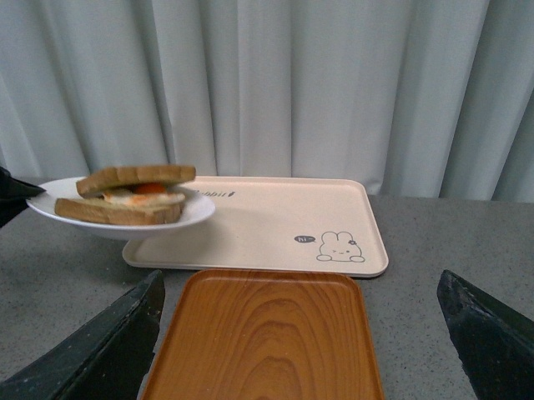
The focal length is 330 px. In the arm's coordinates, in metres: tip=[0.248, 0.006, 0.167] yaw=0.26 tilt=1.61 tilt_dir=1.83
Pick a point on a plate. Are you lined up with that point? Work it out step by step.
Plate: at (198, 208)
Going straight down, the gripper lands: below the image
Error right in the image ~ -0.104 m
Error up in the image ~ 0.313 m
Image right, in the arm's axes = (cos(yaw), sin(yaw)) = (cos(0.26), sin(0.26)) = (0.966, 0.257)
Image up, in the arm's axes = (-sin(yaw), cos(yaw)) = (-0.257, 0.966)
Move = error right * image right + error up * image up = -0.104 * (0.966, 0.257) + 0.313 * (-0.257, 0.966) = (-0.181, 0.276) m
New position = tip + move = (0.248, 0.006) + (-0.181, 0.276) = (0.067, 0.282) m
Length of the move = sqrt((-0.181)**2 + 0.276**2) = 0.330 m
Lined up (within 0.02 m)? 0.330 >= 0.02, so no
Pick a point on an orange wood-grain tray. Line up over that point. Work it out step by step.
Orange wood-grain tray: at (265, 335)
Going straight down, the gripper lands: below the image
Error right in the image ~ -0.017 m
Error up in the image ~ 0.178 m
Image right, in the arm's axes = (cos(yaw), sin(yaw)) = (cos(0.26), sin(0.26)) = (0.966, 0.257)
Image up, in the arm's axes = (-sin(yaw), cos(yaw)) = (-0.257, 0.966)
Move = error right * image right + error up * image up = -0.017 * (0.966, 0.257) + 0.178 * (-0.257, 0.966) = (-0.062, 0.168) m
New position = tip + move = (0.248, 0.006) + (-0.062, 0.168) = (0.186, 0.174) m
Length of the move = sqrt((-0.062)**2 + 0.168**2) = 0.179 m
Lined up before the move (within 0.02 m)? 0.179 >= 0.02, so no
